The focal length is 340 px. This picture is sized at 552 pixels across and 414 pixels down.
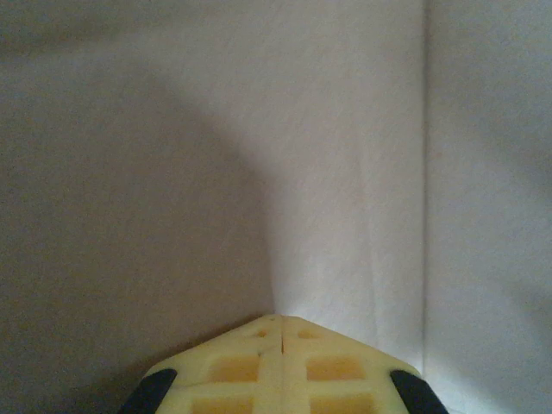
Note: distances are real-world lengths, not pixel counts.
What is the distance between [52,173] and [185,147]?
2.5 cm

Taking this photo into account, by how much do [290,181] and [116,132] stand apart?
0.149 ft

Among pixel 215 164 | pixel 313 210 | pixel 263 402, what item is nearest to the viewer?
pixel 263 402

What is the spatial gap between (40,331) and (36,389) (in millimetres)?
11

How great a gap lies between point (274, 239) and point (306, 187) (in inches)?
0.68

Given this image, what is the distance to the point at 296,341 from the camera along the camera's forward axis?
75mm

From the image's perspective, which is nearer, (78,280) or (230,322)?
(78,280)

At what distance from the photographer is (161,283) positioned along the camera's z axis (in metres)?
0.074

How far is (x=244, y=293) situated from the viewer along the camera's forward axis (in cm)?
9.0

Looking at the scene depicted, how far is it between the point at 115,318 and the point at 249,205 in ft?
0.128

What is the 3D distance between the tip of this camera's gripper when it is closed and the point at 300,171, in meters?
0.045

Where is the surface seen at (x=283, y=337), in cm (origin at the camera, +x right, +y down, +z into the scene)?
(0.2, 2.9, 7.7)

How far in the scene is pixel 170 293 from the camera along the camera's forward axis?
0.249ft

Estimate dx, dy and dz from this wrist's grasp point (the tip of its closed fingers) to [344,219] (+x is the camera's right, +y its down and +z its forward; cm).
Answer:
(2.1, -3.1, 1.4)

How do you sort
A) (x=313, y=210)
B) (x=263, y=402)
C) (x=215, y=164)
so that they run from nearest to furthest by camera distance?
(x=263, y=402) < (x=215, y=164) < (x=313, y=210)

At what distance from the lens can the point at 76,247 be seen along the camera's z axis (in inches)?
2.45

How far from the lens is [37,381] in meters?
0.062

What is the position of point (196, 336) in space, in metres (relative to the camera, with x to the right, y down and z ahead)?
(-0.019, 0.031, 0.082)

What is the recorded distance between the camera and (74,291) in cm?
6.3

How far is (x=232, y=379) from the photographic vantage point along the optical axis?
72 mm

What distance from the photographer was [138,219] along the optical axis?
0.068 metres

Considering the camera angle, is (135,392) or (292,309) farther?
(292,309)

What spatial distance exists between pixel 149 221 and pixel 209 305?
27 millimetres

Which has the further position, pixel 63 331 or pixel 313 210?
pixel 313 210

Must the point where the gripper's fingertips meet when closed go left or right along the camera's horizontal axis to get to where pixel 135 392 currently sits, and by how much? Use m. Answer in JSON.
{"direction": "left", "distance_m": 0.025}

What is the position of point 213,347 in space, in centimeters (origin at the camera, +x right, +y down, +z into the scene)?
(-1.3, 3.0, 7.3)
